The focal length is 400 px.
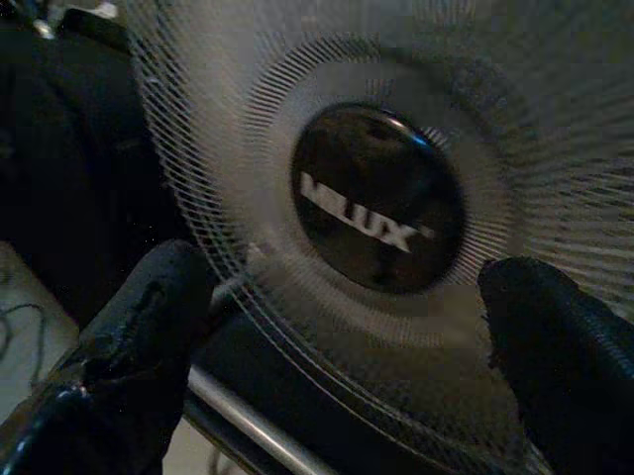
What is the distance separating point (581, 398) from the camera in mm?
66

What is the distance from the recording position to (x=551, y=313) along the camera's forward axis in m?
0.072

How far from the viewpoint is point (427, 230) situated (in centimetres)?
15.2

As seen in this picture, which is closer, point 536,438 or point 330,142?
point 536,438

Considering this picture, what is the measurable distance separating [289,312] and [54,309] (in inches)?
31.53

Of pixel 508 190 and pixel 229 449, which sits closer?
pixel 508 190

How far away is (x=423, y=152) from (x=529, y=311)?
0.079 metres

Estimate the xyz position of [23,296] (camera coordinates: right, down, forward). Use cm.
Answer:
(-63.7, 13.8, 86.6)

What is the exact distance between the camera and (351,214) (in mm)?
171

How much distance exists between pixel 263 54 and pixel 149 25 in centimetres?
9.9

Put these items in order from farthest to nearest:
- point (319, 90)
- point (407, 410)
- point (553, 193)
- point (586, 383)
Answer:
1. point (407, 410)
2. point (319, 90)
3. point (553, 193)
4. point (586, 383)

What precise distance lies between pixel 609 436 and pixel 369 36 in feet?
0.465

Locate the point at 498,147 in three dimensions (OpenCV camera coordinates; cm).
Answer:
(6.2, -2.9, 13.7)

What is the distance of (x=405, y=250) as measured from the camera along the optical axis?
0.527ft

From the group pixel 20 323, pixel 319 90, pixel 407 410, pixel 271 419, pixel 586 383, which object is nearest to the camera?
pixel 586 383

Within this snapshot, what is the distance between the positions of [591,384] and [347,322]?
0.196m

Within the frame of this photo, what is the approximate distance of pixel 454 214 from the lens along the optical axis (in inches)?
5.80

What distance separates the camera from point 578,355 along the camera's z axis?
0.215 ft

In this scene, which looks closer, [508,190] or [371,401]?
[508,190]

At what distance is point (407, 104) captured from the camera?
0.490 feet

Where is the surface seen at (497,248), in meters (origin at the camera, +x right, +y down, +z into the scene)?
(0.067, 0.006, 0.150)

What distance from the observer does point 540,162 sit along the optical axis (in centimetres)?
13.0

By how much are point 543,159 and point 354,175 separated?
68 millimetres
